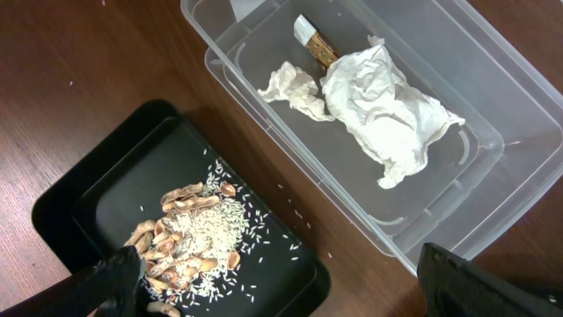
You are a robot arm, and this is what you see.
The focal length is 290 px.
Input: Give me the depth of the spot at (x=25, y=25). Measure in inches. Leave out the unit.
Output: 14.0
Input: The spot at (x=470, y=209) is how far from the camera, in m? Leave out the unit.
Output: 0.284
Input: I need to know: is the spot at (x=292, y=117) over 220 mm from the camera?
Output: Yes.
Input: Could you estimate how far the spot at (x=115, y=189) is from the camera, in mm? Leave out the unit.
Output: 328
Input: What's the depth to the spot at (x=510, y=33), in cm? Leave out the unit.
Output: 34.6
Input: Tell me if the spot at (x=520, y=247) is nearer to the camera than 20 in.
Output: Yes.
